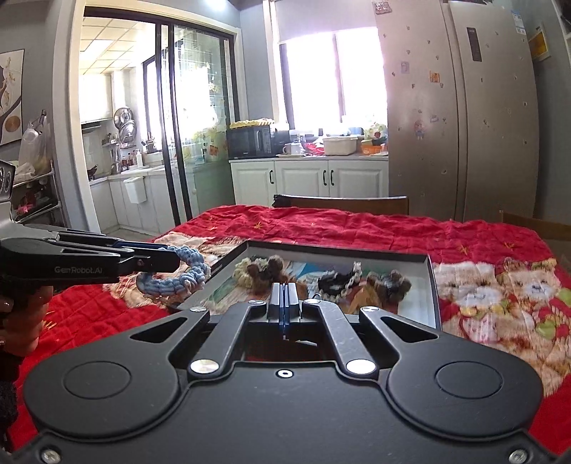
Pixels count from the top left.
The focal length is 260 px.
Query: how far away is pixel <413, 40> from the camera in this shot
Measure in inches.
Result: 40.2 inches.
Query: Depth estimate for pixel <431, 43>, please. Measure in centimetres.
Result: 98.2 centimetres.
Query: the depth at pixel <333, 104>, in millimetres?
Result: 2151 millimetres.
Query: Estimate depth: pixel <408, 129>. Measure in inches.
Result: 48.2 inches.
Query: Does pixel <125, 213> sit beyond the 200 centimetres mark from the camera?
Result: Yes.
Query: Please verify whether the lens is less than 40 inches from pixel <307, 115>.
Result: No.
